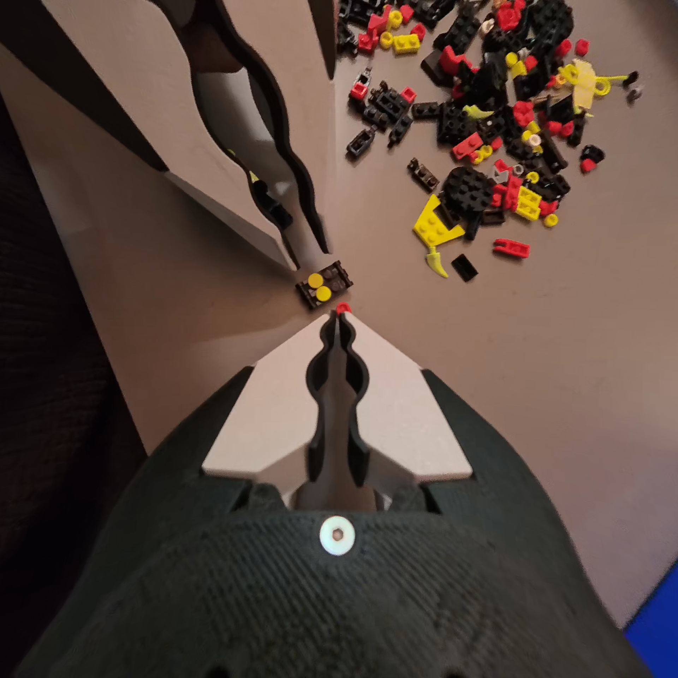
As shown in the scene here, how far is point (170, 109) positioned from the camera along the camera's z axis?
3.45 inches

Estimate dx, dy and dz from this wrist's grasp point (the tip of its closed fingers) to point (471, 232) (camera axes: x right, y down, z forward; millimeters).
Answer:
(81, -51, 22)

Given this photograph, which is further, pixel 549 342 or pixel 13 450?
pixel 549 342

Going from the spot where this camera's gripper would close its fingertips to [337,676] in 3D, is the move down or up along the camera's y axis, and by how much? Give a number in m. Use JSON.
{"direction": "down", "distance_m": 0.058}

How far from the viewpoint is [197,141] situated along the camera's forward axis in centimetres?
9.4

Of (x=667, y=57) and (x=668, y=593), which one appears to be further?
(x=667, y=57)

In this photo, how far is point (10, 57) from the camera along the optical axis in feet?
0.462

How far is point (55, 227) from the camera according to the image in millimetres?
141

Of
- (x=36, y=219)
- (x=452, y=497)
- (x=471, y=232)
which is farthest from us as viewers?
(x=471, y=232)

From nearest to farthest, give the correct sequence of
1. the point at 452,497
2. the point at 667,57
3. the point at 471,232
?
1. the point at 452,497
2. the point at 471,232
3. the point at 667,57

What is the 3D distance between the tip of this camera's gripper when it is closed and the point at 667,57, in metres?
0.327

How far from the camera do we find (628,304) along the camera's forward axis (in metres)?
0.200

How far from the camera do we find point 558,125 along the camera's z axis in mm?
188

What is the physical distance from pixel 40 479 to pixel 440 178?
0.249 meters

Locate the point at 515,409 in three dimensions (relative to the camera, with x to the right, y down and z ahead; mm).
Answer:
(112, 45, 181)

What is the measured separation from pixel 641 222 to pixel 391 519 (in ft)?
0.933

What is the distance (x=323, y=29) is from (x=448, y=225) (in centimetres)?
11.7

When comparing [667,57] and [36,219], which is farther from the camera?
[667,57]

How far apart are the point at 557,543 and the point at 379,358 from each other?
2.45 inches

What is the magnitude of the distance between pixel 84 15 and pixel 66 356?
0.395 feet

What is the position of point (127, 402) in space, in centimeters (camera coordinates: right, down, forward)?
(-10.6, 3.2, 14.3)

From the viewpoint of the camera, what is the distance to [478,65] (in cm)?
18.8

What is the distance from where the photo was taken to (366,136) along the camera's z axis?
0.552ft

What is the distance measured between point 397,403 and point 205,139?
0.106 metres

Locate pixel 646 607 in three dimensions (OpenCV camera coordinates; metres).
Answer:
(0.202, 0.177, 0.187)

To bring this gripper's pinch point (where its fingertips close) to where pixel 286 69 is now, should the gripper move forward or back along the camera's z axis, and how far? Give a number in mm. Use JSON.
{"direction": "back", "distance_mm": 60}

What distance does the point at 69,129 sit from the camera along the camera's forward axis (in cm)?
14.4
